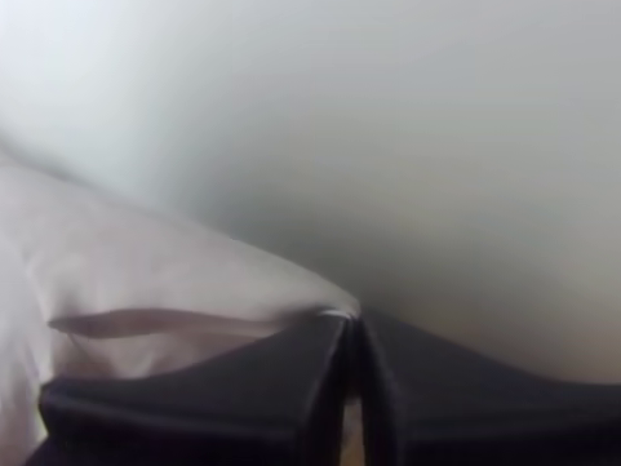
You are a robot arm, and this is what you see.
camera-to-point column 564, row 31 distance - 27.1 cm
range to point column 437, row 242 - 41.1 cm
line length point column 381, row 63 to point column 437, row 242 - 17.4 cm
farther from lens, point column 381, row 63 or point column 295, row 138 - Point column 295, row 138
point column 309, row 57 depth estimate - 39.1 cm
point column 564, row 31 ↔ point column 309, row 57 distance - 22.9 cm
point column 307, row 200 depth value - 46.7 cm
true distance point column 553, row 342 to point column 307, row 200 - 29.7 cm
